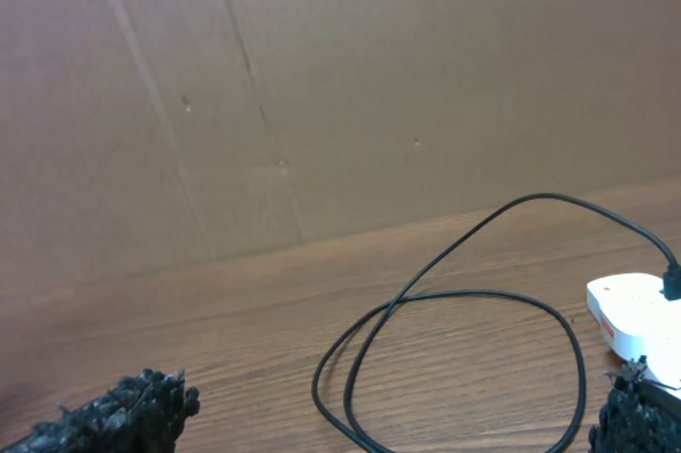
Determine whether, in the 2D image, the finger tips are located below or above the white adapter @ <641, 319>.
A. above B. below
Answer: B
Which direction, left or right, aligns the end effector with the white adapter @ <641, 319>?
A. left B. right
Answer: B
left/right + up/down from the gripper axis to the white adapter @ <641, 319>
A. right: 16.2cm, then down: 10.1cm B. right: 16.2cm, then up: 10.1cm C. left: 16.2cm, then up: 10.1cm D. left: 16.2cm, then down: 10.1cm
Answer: A
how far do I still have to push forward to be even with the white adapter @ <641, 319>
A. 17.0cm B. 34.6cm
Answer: A
